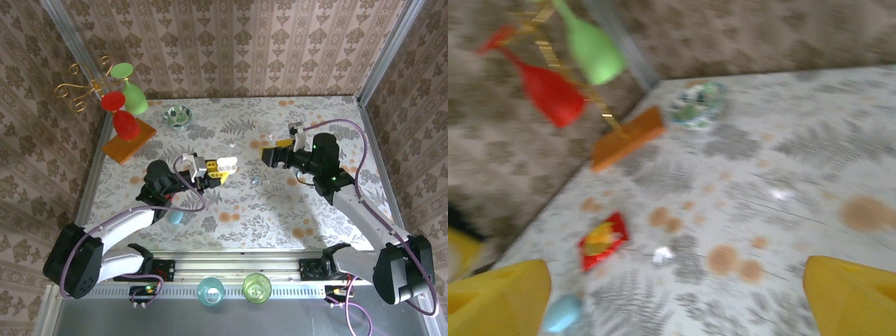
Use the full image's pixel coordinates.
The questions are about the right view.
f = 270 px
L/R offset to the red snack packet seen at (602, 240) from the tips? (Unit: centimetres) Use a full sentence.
Seen from the wrist camera, the red snack packet seen at (602, 240) is offset from the fingertips by 12.4 centimetres left.
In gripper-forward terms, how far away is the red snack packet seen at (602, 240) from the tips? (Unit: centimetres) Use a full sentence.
Along the gripper's pointing direction, the red snack packet seen at (602, 240) lies ahead of the fingertips by 31.1 centimetres.
